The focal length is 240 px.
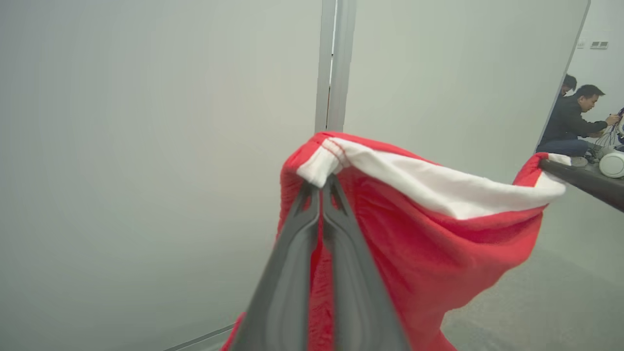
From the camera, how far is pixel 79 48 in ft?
1.063

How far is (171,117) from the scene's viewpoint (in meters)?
0.411

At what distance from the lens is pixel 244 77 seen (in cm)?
44.4

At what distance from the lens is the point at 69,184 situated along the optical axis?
0.370 m

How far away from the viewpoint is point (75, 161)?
0.365 meters

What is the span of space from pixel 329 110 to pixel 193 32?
30.5 centimetres

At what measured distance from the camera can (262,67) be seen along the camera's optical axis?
0.452m

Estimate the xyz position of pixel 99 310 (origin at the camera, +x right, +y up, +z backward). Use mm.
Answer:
(-432, -290, -459)

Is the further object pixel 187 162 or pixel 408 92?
pixel 408 92

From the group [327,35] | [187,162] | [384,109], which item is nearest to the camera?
[187,162]

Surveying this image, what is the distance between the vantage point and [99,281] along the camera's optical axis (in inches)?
17.37

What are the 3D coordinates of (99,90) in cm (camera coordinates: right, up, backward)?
(-32.6, 12.0, -35.1)

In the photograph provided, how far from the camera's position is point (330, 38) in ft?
1.620

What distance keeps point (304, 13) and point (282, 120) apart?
0.208 meters

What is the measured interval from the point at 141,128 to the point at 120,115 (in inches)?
1.40

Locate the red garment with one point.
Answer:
(429,243)

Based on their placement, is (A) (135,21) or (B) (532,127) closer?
(A) (135,21)

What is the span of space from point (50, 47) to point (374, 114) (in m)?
0.603
